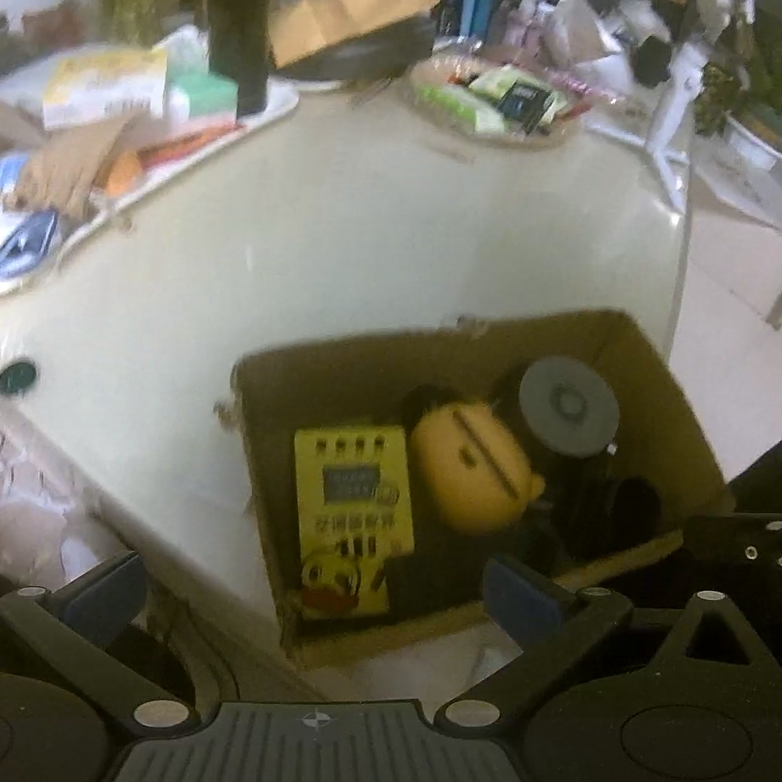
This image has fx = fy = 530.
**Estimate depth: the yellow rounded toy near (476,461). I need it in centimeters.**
24.2 centimeters

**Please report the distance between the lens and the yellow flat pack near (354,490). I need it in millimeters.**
235 millimeters

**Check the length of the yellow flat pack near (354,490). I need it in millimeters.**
86 millimeters

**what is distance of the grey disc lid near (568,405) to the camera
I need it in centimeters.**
24.9 centimeters

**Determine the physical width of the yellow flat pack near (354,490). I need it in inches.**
2.0 inches

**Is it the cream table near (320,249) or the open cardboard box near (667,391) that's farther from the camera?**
The cream table

